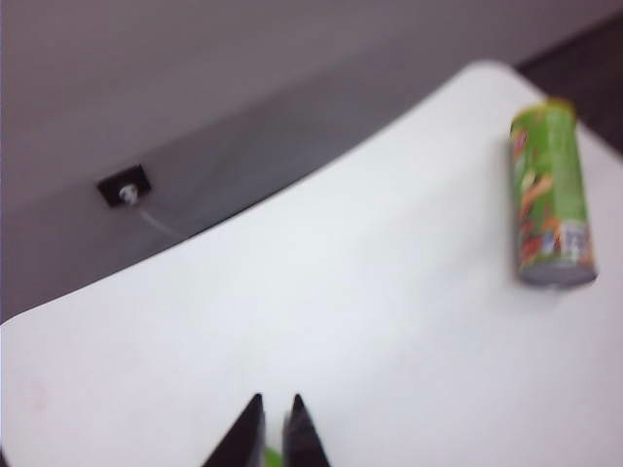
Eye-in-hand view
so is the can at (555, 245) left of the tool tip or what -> no
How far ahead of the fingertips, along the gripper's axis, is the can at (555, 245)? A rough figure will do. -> ~30 cm
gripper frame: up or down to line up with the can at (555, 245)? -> down
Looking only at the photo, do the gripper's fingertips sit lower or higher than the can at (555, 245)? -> lower
